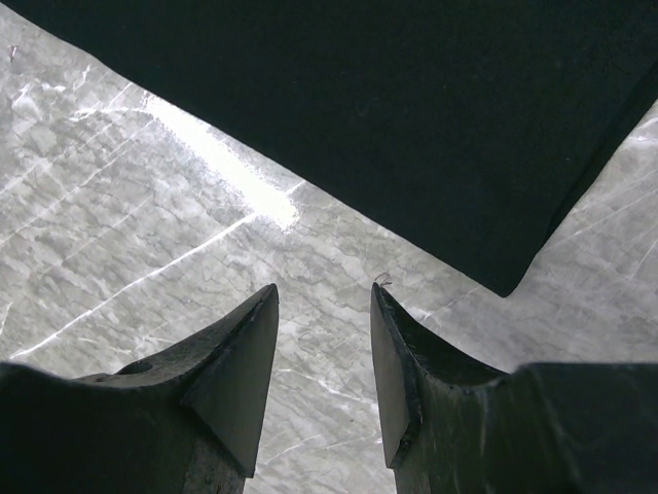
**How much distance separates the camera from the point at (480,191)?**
19.8 cm.

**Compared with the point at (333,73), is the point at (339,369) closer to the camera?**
No.

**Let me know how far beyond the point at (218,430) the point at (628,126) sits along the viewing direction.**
9.9 cm.

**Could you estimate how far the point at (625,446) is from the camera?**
3.0 cm.

